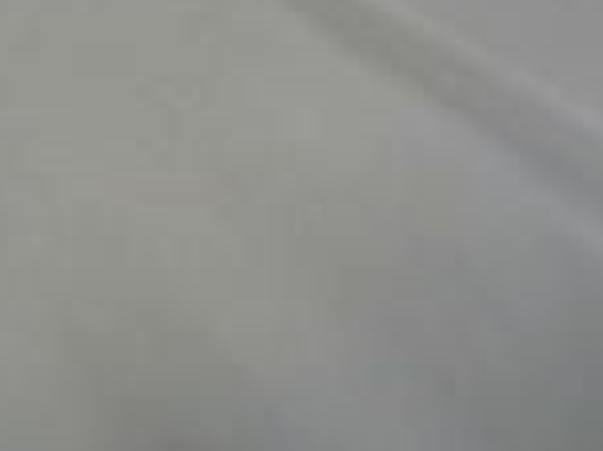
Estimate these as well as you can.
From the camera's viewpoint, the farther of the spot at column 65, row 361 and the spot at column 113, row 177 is the spot at column 113, row 177.
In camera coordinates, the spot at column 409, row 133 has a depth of 20.7 centimetres.
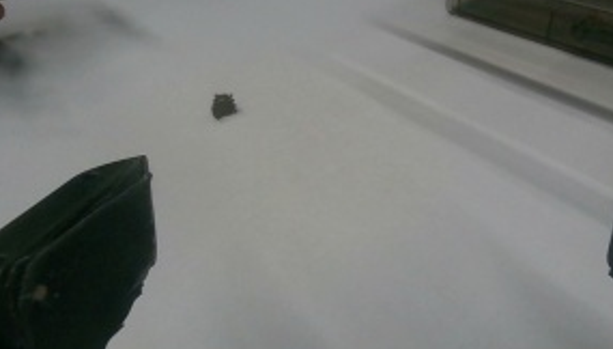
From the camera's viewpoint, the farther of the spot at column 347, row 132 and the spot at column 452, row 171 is the spot at column 347, row 132.
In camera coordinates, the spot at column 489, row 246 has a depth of 18.0 centimetres.
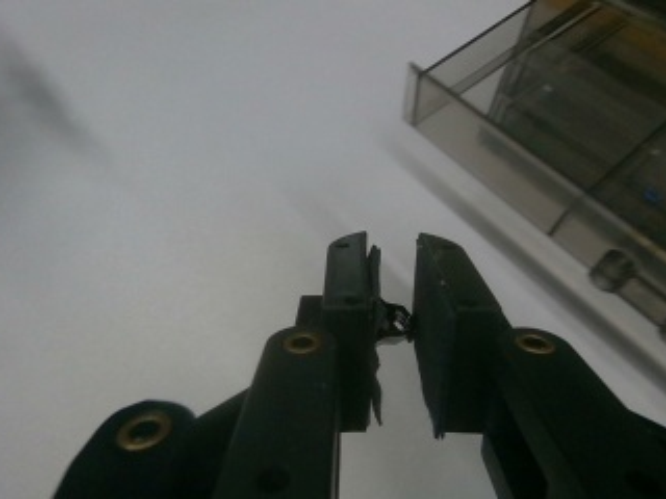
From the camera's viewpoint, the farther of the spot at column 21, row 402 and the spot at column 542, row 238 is the spot at column 542, row 238.
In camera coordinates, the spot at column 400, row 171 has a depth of 26.5 centimetres.
